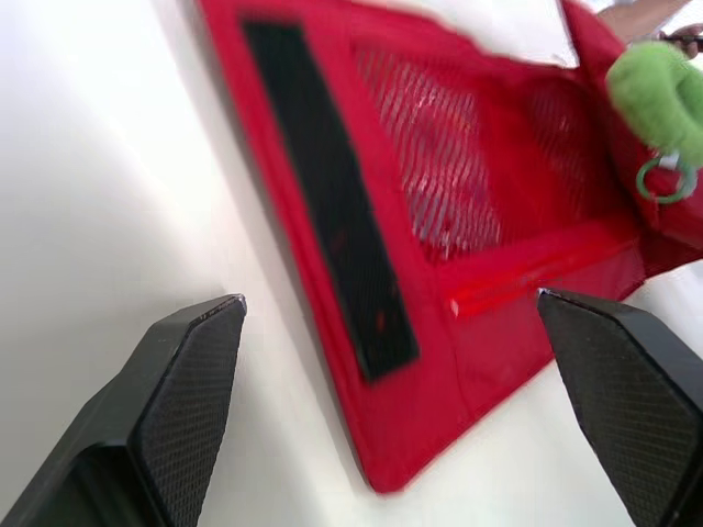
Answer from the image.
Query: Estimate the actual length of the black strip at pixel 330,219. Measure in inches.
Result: 4.2
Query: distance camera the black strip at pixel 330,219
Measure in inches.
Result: 4.6
